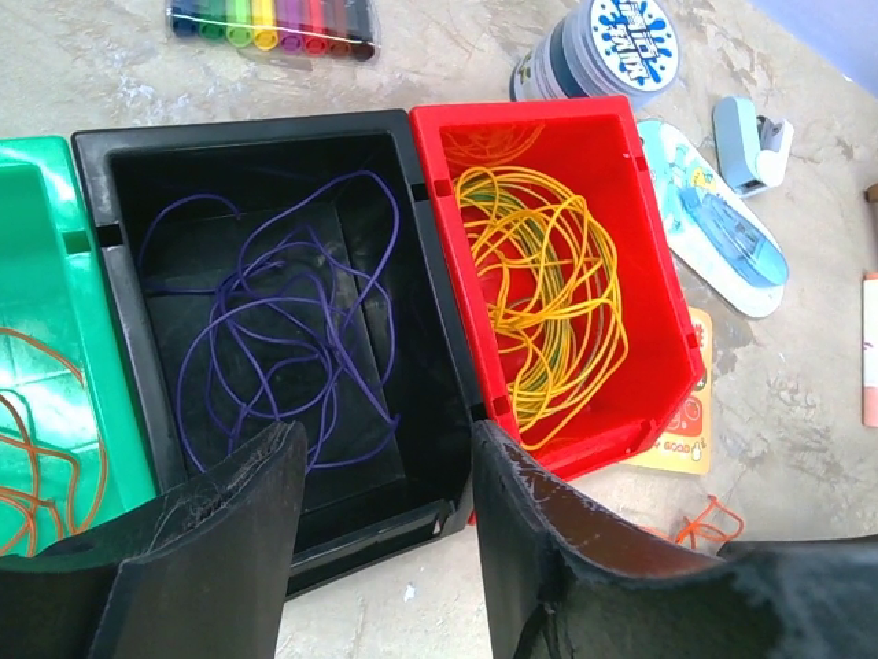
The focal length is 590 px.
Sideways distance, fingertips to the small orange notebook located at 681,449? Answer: 0.169 m right or so.
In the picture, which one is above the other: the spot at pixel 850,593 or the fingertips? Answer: In the picture, the fingertips are above the spot at pixel 850,593.
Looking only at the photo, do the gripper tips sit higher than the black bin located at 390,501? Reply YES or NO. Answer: YES.
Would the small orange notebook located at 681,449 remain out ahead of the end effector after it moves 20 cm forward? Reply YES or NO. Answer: NO
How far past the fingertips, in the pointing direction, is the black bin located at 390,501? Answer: Around 0.046 m forward.
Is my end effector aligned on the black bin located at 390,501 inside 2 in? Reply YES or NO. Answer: NO
